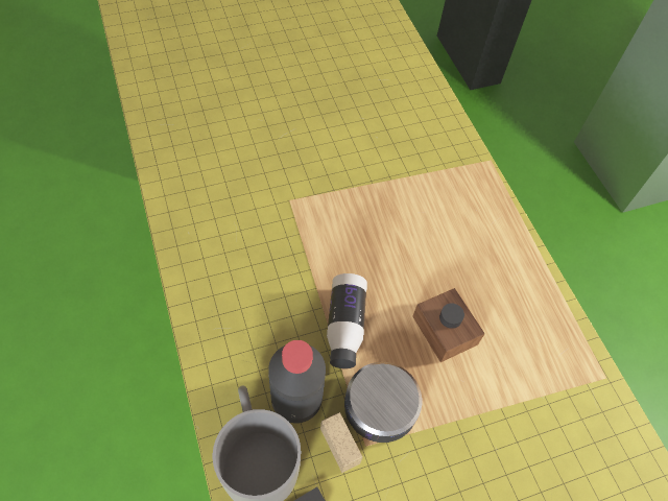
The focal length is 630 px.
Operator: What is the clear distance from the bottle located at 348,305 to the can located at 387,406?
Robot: 9 millimetres
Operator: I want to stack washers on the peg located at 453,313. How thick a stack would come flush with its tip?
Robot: 13 millimetres
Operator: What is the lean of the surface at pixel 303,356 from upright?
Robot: 90 deg
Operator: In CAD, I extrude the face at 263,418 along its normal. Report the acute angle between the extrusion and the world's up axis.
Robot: 89 deg
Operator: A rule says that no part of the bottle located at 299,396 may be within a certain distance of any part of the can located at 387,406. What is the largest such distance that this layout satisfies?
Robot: 26 millimetres
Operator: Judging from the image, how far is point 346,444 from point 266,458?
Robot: 89 millimetres
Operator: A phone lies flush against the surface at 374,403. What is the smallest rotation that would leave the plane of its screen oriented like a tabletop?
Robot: 0 deg
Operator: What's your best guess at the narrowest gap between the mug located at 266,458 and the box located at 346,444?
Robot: 36 millimetres
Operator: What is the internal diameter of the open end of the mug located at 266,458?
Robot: 81 millimetres
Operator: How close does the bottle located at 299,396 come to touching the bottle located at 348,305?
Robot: 21 millimetres
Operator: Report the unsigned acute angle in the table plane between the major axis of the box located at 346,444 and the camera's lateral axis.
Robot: 63 deg
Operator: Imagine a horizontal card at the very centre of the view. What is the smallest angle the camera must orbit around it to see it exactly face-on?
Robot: 32 deg
